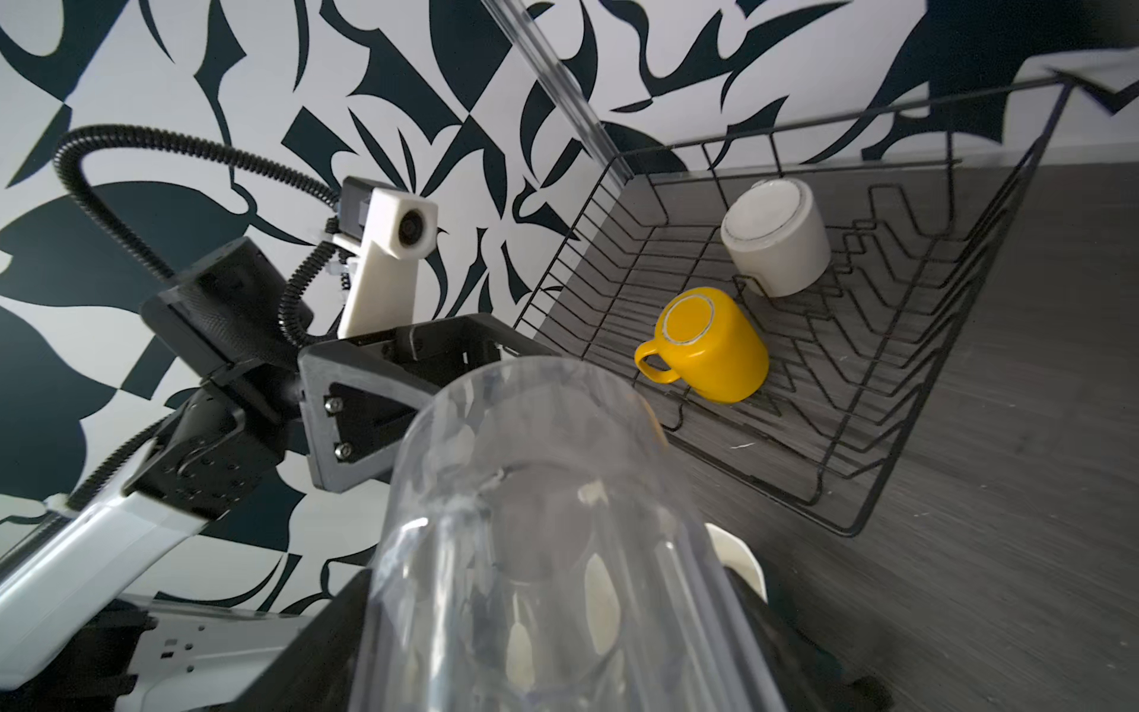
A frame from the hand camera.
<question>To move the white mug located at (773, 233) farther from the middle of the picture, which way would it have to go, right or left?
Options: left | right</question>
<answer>right</answer>
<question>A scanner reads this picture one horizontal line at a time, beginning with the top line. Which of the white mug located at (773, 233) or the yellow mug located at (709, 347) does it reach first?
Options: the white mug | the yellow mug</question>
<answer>the white mug</answer>
